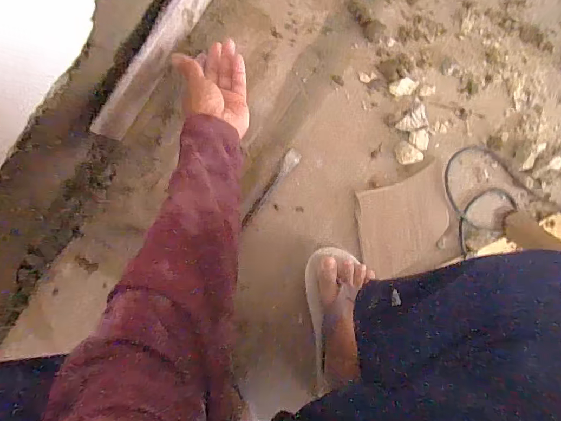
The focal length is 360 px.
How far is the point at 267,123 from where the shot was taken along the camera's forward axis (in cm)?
52.5

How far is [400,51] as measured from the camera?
527 mm

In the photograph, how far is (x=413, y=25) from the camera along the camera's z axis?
525 mm

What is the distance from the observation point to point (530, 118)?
548 mm

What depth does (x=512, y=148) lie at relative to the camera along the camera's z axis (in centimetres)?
54.4

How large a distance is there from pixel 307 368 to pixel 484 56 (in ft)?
1.767

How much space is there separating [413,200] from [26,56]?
51.2 cm

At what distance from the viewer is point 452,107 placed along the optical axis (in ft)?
1.773

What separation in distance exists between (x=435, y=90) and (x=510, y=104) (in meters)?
0.126

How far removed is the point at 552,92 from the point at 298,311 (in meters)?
0.524

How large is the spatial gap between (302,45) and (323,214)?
0.805 feet

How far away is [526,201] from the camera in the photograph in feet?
1.842

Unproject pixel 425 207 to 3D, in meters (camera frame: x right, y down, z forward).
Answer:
(0.224, -0.004, 0.546)

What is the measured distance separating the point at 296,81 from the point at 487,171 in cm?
32.7

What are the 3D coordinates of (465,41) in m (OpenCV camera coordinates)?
(0.282, -0.256, 0.532)

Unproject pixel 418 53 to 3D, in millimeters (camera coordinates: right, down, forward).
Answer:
(207, -234, 530)

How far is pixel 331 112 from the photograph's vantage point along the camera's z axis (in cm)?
53.2

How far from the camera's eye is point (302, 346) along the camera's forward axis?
21.00 inches
